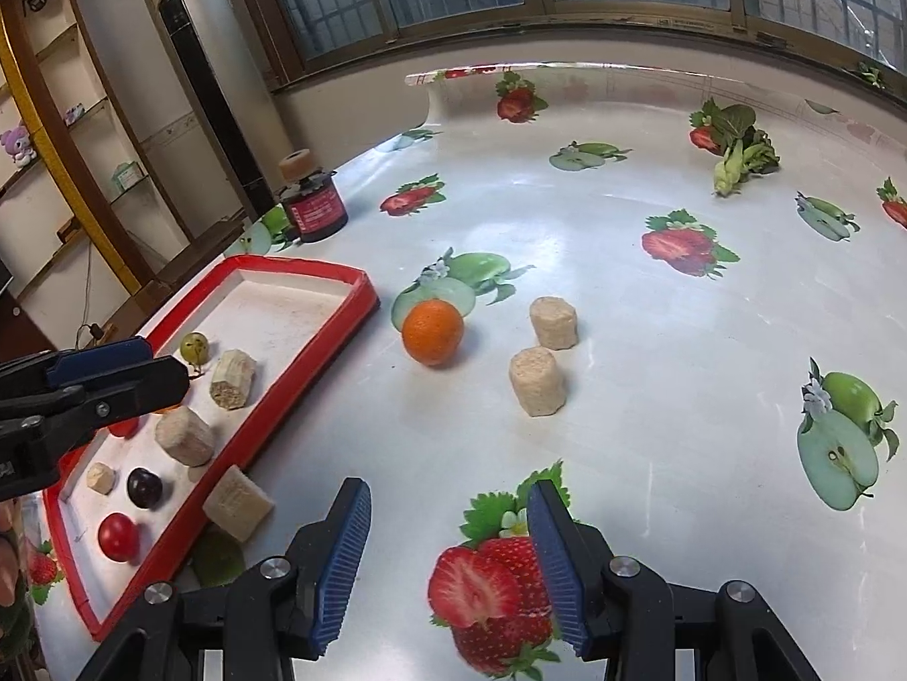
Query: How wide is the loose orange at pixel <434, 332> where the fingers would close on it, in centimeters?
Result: Looks like 3.2 centimeters.
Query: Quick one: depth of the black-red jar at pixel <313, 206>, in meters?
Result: Close to 0.363 meters.
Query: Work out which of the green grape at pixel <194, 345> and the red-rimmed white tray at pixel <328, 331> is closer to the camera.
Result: That would be the red-rimmed white tray.
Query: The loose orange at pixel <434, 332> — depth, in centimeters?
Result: The camera is 21.7 centimeters from the loose orange at pixel <434, 332>.
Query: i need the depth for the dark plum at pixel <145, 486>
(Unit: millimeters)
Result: I'd estimate 210 millimeters.
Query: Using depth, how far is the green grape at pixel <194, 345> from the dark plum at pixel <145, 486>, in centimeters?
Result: About 12.3 centimeters.
